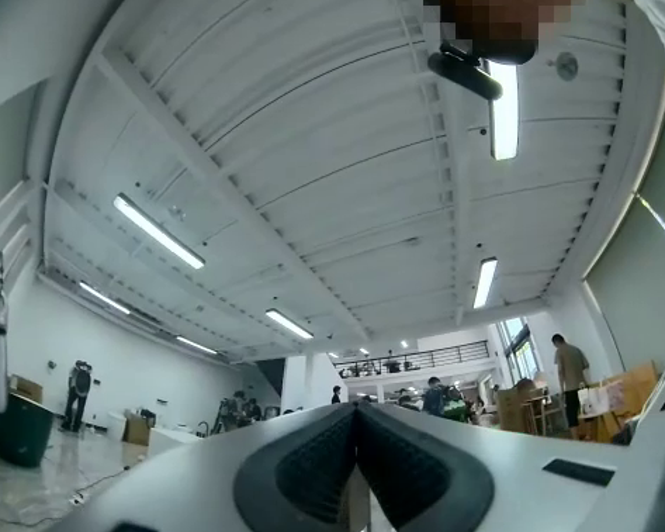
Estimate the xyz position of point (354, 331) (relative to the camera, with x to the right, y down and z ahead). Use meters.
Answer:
(0.450, 1.328, 4.155)

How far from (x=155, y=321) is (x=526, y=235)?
23.502 ft

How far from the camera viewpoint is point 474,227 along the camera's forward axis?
2121mm

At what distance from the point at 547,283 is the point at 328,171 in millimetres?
4193

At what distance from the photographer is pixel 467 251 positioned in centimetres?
224.1

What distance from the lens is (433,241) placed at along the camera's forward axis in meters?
2.342

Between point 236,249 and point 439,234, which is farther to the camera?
point 236,249

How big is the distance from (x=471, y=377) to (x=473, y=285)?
4.852 m

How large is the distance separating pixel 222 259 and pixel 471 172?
3.008m

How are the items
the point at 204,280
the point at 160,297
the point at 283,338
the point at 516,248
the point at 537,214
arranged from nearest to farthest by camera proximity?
the point at 537,214 < the point at 516,248 < the point at 204,280 < the point at 160,297 < the point at 283,338

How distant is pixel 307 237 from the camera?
7.923 ft

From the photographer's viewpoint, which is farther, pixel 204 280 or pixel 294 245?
pixel 204 280

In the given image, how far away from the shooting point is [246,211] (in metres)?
2.006

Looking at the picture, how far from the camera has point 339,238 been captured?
7.903 feet

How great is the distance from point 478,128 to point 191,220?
2.894 meters

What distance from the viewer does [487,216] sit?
198.5 cm

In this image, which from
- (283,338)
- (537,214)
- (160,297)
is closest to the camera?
(537,214)

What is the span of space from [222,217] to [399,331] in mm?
3779

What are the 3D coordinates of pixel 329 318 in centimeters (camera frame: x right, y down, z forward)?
(-6.2, 100.6, 397.5)

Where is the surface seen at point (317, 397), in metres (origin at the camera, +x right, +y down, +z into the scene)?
(-0.427, 3.158, 4.537)

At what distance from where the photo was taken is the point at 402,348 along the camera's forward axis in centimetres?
592.5

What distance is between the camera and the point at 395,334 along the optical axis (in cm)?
419.5

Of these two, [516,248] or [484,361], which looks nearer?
[516,248]
